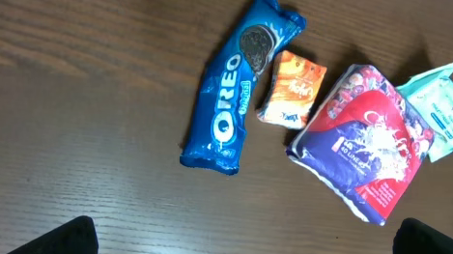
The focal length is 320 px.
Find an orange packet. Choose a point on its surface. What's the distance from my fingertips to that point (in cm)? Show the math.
Where the fingertips would meet: at (241, 235), depth ≈ 9.5 cm
Orange packet: at (297, 75), depth ≈ 31.6 cm
Ahead = object depth - fingertip depth = 31.6 - 9.5 = 22.1 cm
Right of the fingertips ≈ 5.5 cm
Down from the fingertips ≈ -8.3 cm
Straight-line distance = √(ahead² + right² + down²) = √(22.1² + 5.5² + (-8.3)²) = 24.2 cm
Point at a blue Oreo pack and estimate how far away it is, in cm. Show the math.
Pixel: (270, 25)
Opposite edges: (200, 166), (276, 2)
Apparent size = √((276 - 200)² + (166 - 2)²) = 181 px
Real size ≈ 18.4 cm
Depth = focal length · real size / apparent size = 320 · 18.4 / 181 = 32.5 cm
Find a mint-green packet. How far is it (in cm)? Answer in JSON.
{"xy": [431, 91], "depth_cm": 35.4}
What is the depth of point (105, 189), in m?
0.306
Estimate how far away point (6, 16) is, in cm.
27.1
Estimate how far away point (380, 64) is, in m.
0.382
